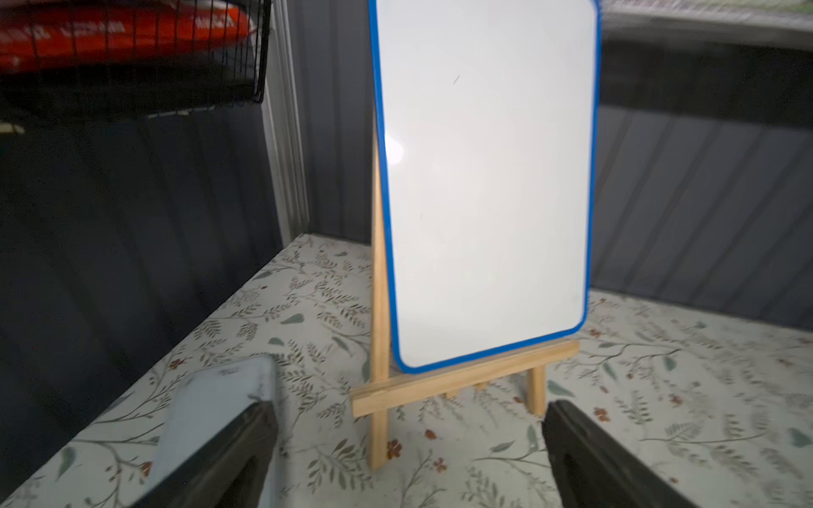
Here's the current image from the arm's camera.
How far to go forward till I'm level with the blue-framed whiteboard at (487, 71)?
roughly 8 in

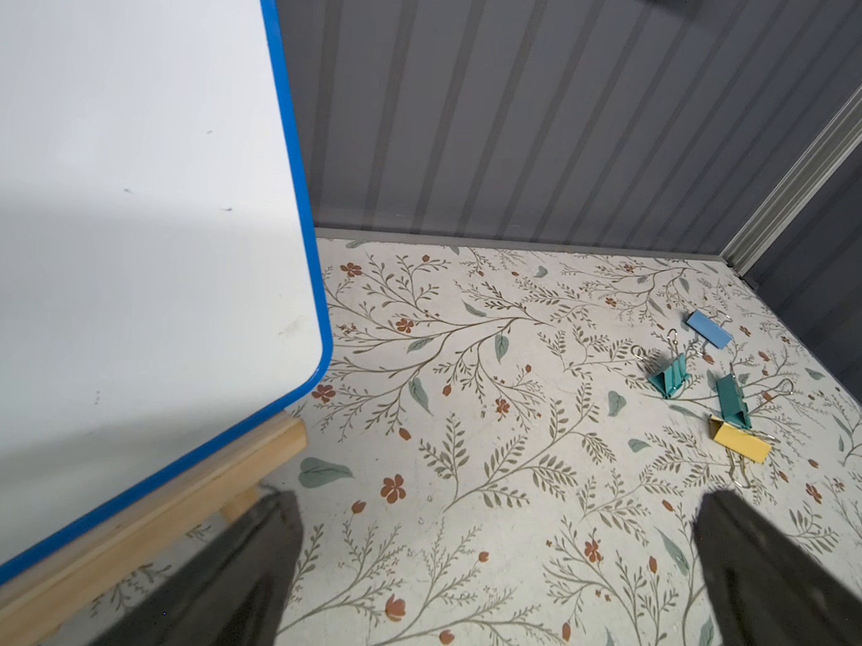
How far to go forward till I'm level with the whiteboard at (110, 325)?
roughly 2 in

